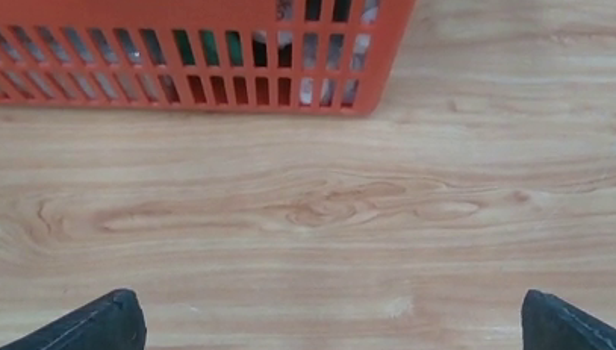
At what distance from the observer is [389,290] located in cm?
41.5

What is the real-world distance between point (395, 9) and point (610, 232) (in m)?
0.219

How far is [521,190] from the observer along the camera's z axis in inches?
17.57

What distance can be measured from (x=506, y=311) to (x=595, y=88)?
191 mm

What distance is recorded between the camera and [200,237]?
1.426ft

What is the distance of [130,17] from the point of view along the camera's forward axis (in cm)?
36.5

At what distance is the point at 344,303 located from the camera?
41.1 centimetres

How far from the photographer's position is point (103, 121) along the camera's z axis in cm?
47.7

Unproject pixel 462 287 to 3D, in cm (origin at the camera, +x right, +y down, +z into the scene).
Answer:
(10.1, 7.3, 41.5)

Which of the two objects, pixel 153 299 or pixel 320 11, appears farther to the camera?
pixel 153 299

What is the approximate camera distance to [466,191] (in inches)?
17.57

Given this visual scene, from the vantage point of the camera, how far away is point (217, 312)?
1.346 feet

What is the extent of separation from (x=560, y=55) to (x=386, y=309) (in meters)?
0.244

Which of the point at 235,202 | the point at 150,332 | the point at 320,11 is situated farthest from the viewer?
the point at 235,202

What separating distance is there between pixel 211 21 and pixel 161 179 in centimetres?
13.3

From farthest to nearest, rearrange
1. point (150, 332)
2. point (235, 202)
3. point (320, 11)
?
point (235, 202) → point (150, 332) → point (320, 11)

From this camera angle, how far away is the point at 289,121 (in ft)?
1.556

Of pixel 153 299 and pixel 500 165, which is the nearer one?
pixel 153 299

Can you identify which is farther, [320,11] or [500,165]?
[500,165]

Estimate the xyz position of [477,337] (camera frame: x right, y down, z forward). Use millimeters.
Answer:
(108, 103, 400)

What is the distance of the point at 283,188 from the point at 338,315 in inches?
3.82

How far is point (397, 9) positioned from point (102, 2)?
0.508 feet

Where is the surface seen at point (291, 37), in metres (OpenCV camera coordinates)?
(-0.009, -0.079, 0.384)
